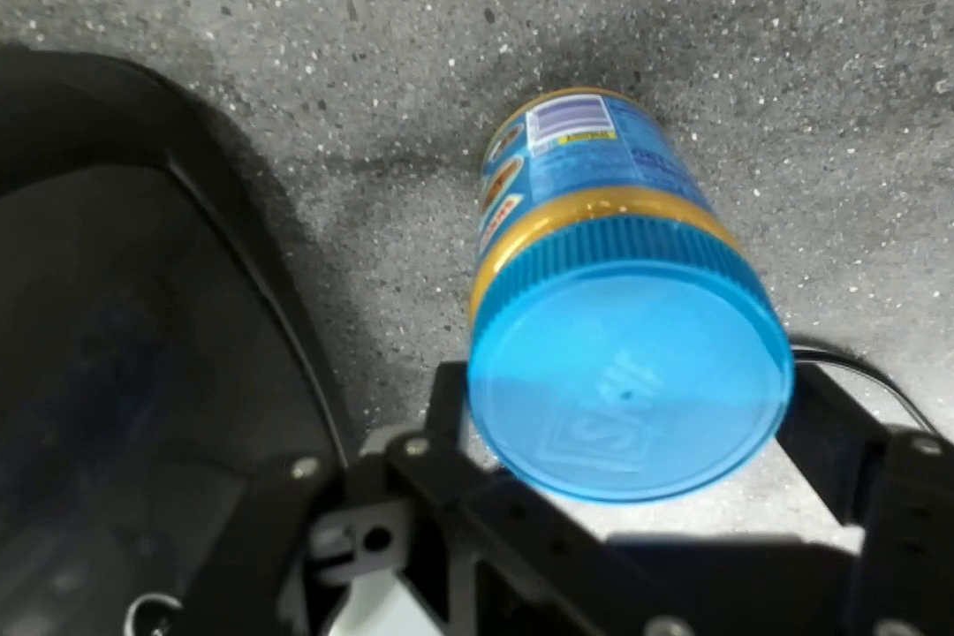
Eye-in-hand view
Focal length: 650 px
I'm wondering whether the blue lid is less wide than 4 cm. No
